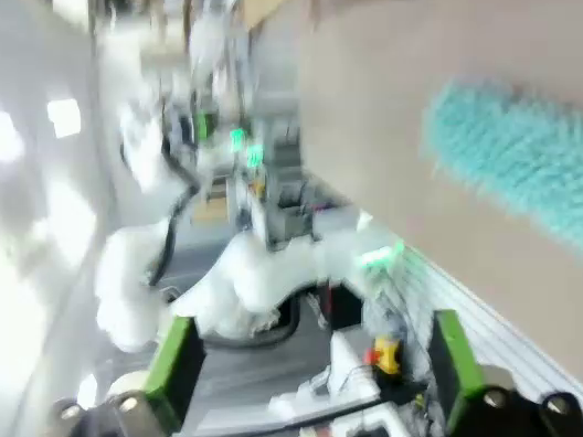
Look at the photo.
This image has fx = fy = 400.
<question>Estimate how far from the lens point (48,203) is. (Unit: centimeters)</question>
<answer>The camera is 345.8cm from point (48,203).</answer>
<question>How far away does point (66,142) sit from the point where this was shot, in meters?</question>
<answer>Looks like 4.241m.</answer>
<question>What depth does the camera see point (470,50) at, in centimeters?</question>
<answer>39.0cm.</answer>
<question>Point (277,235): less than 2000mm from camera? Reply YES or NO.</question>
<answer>NO</answer>
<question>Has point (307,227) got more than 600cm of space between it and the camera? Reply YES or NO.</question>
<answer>NO</answer>
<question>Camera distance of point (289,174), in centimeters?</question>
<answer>Approximately 263.5cm.</answer>
